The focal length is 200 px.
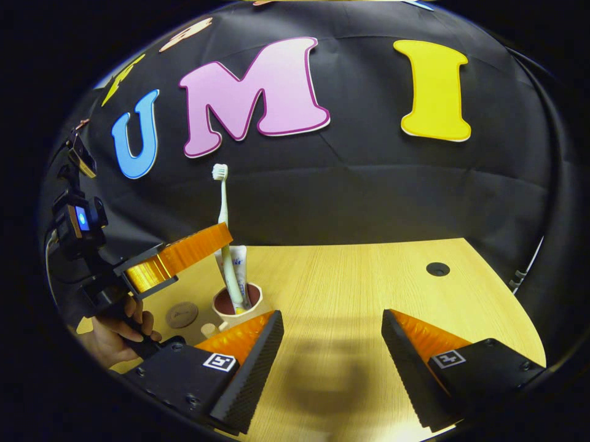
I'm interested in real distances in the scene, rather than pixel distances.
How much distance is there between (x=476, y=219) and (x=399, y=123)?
347 millimetres

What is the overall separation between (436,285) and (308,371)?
0.899 feet

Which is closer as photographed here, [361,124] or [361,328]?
[361,328]

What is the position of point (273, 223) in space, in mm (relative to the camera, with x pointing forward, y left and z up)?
(526, 59, -8)

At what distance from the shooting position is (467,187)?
0.32 m

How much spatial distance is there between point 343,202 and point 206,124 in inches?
15.67

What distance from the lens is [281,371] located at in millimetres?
190

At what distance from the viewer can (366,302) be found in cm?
28.7

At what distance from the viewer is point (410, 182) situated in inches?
14.44

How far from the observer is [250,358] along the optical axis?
76mm

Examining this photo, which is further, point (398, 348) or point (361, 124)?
point (361, 124)

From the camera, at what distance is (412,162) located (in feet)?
1.12

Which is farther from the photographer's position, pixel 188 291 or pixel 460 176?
pixel 188 291

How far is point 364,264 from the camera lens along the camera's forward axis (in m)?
0.40

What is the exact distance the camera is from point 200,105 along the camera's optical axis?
36.4cm

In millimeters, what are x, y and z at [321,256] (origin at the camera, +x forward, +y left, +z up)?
(470, -62, -98)

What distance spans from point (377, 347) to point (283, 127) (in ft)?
1.53
